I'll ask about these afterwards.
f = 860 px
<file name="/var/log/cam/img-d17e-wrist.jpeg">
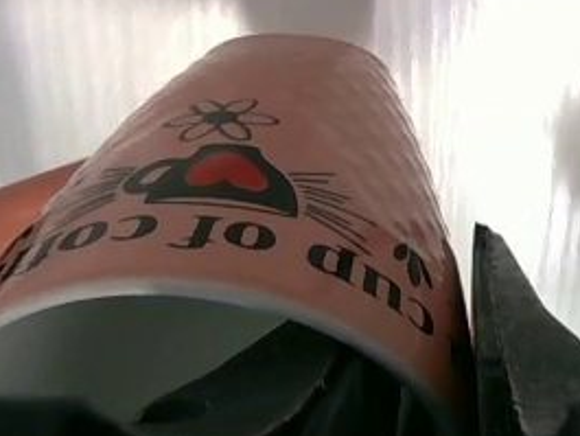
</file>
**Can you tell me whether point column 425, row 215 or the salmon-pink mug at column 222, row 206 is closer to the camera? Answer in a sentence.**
Of point column 425, row 215 and the salmon-pink mug at column 222, row 206, the one in front from the camera's view is the salmon-pink mug at column 222, row 206.

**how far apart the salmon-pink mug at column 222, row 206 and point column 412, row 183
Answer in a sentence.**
The actual distance between the salmon-pink mug at column 222, row 206 and point column 412, row 183 is close to 39 millimetres.

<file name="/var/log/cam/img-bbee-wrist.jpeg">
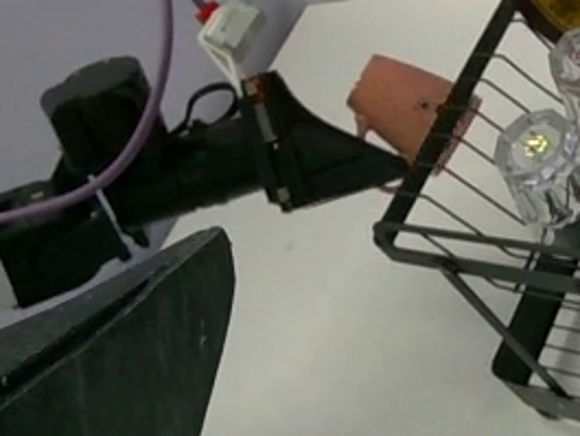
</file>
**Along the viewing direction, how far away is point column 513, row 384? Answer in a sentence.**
Relative to the camera, point column 513, row 384 sits at a depth of 637 millimetres.

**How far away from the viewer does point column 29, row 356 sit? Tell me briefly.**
The depth at point column 29, row 356 is 99 millimetres.

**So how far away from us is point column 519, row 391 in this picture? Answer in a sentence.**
The estimated depth of point column 519, row 391 from the camera is 642 millimetres.

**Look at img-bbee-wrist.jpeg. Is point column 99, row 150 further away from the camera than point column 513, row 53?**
Nope

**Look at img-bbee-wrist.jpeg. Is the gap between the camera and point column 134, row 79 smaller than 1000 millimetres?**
Yep

